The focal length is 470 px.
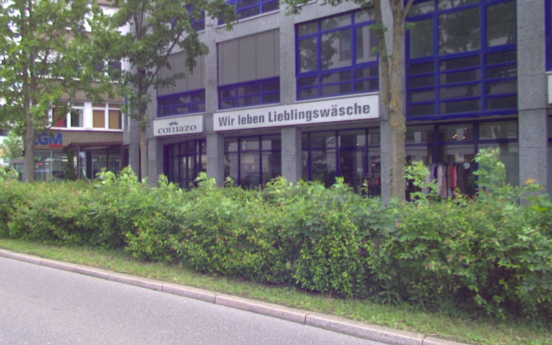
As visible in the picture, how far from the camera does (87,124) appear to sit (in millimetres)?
30721

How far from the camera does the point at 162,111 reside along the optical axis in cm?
2115

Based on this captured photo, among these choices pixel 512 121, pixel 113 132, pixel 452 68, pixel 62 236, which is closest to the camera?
pixel 62 236

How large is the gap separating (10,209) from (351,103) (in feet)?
35.2

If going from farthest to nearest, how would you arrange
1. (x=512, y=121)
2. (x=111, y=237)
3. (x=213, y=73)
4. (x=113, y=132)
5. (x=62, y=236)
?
(x=113, y=132), (x=213, y=73), (x=512, y=121), (x=62, y=236), (x=111, y=237)

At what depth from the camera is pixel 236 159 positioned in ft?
88.2

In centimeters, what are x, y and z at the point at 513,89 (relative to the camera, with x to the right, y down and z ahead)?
(657, -226, 1420)

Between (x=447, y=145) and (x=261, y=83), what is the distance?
22.9 ft

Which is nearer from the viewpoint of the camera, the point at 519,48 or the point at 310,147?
the point at 519,48

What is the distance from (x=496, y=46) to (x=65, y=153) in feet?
84.1

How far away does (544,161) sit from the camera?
13.2 metres

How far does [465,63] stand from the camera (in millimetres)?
14778

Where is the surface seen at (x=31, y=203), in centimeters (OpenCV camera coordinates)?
(-508, 64, 922)

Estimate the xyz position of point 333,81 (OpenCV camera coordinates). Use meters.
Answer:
(1.94, -3.04, 16.59)

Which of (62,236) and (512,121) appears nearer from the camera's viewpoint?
(62,236)

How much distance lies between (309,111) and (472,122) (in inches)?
212

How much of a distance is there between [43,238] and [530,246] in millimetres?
8310

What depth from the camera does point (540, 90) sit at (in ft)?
43.5

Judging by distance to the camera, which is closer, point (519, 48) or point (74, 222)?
point (74, 222)

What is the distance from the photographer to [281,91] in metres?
17.5

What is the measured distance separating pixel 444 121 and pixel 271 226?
12497 mm

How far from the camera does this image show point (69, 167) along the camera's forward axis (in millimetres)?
25360

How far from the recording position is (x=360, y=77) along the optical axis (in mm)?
16016
